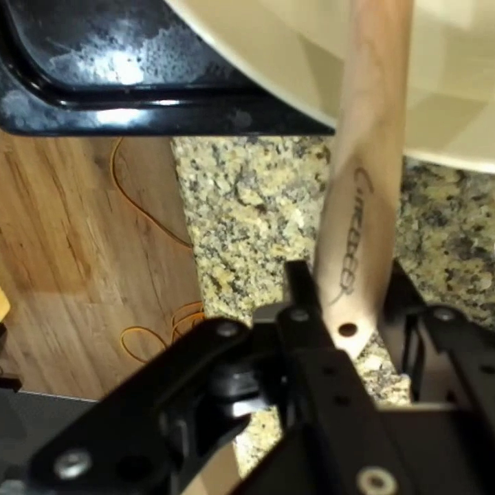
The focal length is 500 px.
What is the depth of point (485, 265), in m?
0.316
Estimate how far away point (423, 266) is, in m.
0.328
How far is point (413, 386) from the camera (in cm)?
13.5
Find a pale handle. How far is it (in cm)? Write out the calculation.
Position in the image: (357, 221)
Edge pixels: (331, 171), (400, 181)
Span in the image = √((400 - 331)² + (181 - 171)²) = 70 px
Real span ≈ 1.9 cm
Depth = focal length · real span / span in the image = 500 · 1.9 / 70 = 13.6 cm
